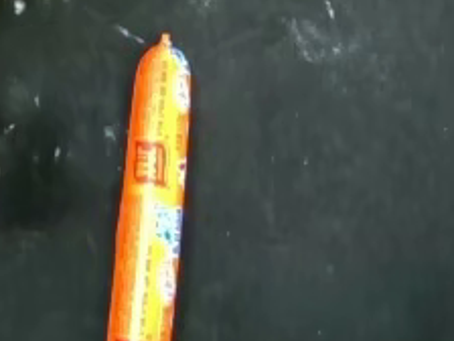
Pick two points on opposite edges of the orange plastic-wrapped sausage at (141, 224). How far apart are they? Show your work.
Physical span ~ 2.8 cm
Endpoints: (118, 222), (179, 228)
Span in pixels = sqrt((179 - 118)**2 + (228 - 222)**2) = 61 px
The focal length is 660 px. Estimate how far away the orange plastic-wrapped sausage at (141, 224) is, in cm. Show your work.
Distance from the camera = focal length * physical span / span in pixels = 660 * 2.8 / 61 = 30.3 cm
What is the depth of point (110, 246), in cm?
31.8
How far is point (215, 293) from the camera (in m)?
0.323
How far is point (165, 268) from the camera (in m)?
0.296
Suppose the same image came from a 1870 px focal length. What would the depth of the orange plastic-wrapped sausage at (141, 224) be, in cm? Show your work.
Distance from the camera = focal length * physical span / span in pixels = 1870 * 2.8 / 61 = 85.8 cm
